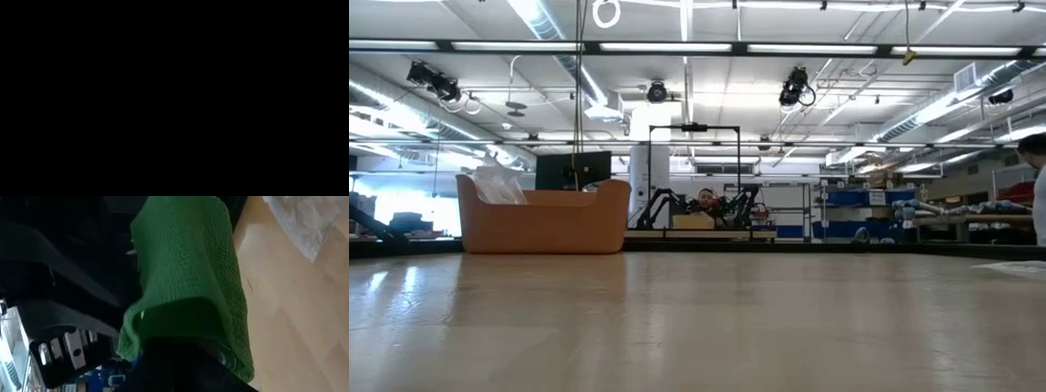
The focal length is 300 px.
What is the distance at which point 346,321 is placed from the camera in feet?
1.088

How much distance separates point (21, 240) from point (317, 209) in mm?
348

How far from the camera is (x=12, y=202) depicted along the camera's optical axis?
13.0cm

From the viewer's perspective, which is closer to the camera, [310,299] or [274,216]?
[310,299]

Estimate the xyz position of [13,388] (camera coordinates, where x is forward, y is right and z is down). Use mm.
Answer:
(4946, -2845, 1682)

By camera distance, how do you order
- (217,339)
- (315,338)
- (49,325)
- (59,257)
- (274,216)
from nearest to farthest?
(217,339) → (59,257) → (49,325) → (315,338) → (274,216)

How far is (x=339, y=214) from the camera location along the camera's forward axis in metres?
0.339

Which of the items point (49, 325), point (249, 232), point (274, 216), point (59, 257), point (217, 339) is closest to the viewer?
point (217, 339)

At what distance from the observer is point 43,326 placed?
6.33 inches

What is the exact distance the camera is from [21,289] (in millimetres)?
162

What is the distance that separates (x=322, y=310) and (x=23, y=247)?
339mm

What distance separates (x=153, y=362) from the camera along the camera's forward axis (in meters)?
0.079

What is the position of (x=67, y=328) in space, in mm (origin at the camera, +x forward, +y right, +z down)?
(177, -66, 21)

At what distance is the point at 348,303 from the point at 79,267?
1.007 feet

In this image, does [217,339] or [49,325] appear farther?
[49,325]

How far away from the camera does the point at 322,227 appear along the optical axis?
361 millimetres

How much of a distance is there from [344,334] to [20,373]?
18.832 ft

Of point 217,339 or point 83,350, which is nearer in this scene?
point 217,339

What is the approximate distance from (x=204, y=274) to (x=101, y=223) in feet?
0.215

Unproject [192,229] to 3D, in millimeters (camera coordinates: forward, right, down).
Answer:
(120, 7, -26)

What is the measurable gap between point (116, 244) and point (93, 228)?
0.058 feet

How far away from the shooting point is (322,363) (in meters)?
0.363

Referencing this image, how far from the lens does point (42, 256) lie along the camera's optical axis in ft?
0.431
